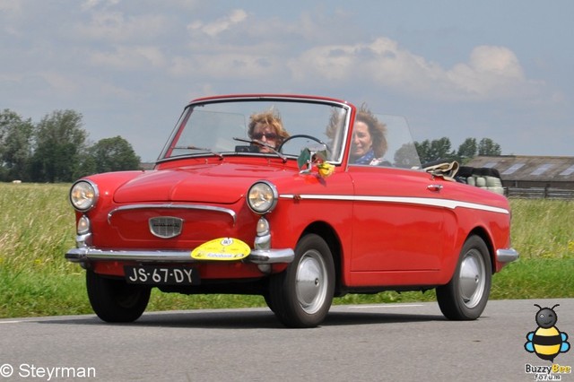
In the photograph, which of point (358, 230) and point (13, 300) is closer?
point (358, 230)

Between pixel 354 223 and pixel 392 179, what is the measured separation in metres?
1.29

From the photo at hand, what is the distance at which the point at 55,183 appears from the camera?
60.6m

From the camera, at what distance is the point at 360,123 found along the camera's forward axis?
19037 millimetres

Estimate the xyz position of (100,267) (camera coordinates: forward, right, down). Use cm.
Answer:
(1678, -134, 55)

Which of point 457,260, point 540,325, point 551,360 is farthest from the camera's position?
point 457,260

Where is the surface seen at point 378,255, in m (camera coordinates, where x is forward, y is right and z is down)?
(18.00, 0.70, 0.49)

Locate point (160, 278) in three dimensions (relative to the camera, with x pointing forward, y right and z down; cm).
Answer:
(1617, -87, 60)

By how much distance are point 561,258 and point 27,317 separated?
20108mm

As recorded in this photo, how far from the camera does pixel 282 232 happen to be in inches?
629

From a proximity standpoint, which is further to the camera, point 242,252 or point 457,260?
point 457,260

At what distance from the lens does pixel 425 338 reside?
51.5 ft

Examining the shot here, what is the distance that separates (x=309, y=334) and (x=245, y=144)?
344cm

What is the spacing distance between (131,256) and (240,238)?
81 cm

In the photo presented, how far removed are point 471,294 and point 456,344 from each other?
5.26 meters

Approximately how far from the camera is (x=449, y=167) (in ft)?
69.6

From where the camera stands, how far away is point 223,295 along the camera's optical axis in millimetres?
24146

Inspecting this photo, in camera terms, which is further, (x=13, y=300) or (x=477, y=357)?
(x=13, y=300)

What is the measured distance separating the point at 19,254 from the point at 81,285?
5.03 meters

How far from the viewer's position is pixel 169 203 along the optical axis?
1627cm

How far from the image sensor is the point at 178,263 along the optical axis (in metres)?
16.0

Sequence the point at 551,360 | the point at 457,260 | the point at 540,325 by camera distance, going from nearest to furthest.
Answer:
1. the point at 551,360
2. the point at 540,325
3. the point at 457,260

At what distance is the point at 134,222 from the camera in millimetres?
16483
